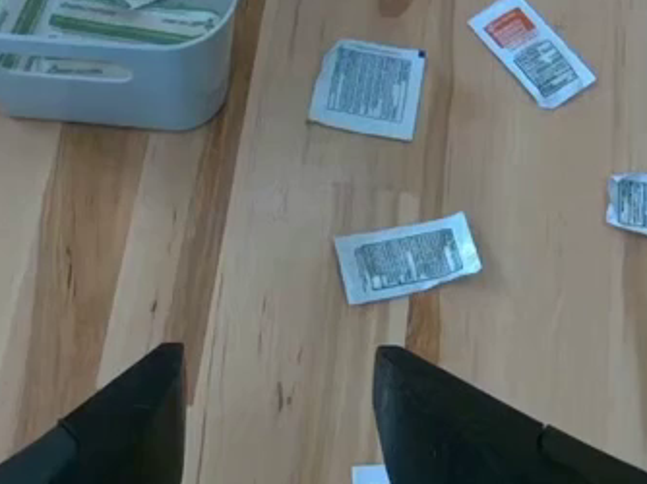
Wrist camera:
Query: What's the biggest dimension of the small white packet at x=525, y=43 in mm? Digits only.
Result: 62
